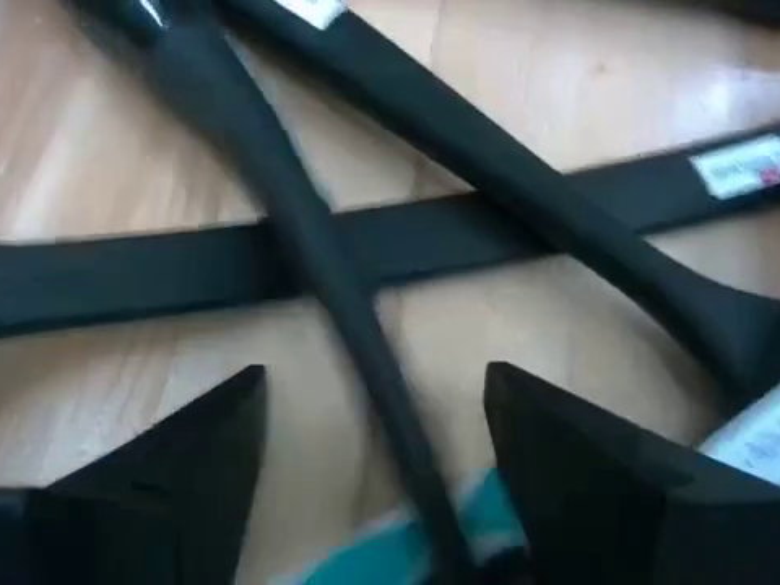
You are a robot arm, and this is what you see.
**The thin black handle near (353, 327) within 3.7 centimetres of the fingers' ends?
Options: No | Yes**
Yes

